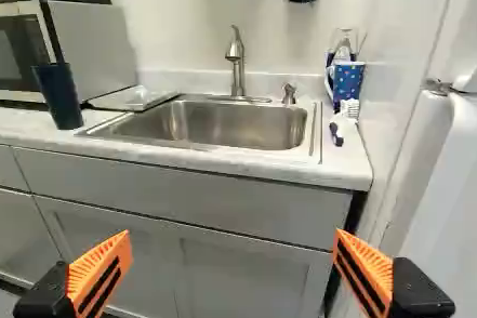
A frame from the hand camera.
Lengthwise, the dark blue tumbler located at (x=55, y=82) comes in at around 0.162m.
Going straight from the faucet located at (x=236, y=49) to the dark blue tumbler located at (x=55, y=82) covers 0.544m.
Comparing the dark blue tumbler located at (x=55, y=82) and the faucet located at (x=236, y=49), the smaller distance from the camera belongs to the dark blue tumbler.
